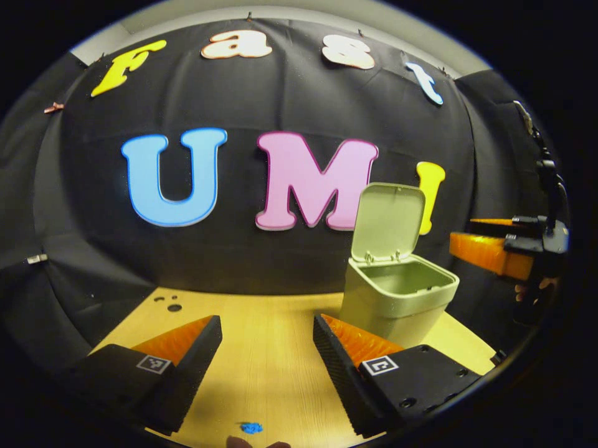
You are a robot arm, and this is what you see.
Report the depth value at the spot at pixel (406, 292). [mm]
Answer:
It's 455 mm away.
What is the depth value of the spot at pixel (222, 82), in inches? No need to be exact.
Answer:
Depth: 15 in.
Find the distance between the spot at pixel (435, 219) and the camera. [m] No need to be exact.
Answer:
The depth is 0.68 m.
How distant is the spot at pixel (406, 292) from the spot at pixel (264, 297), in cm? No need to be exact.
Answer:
Best guess: 49 cm.
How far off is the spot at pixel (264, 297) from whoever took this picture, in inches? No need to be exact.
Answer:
Estimated at 27 in.
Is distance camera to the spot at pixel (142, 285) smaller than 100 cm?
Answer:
Yep
